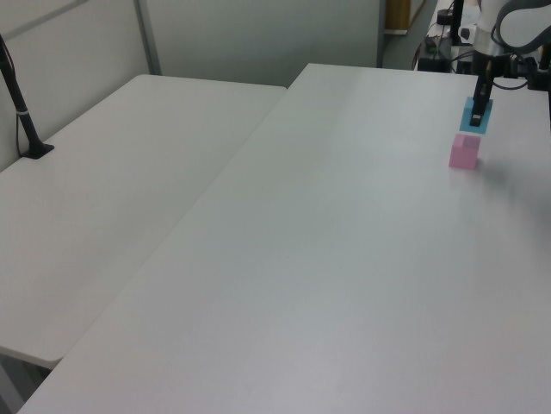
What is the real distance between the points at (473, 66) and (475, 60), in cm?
1.7
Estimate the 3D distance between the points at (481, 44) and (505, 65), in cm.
7.9
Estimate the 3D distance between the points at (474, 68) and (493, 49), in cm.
6.6
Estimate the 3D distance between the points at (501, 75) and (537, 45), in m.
0.190
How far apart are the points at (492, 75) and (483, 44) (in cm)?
7.5
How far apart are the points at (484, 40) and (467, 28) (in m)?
0.069
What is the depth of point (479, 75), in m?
1.157
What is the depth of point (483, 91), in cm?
115.4
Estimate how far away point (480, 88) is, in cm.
116.7
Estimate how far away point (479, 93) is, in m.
1.151
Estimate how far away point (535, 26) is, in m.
0.937
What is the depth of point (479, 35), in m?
1.109
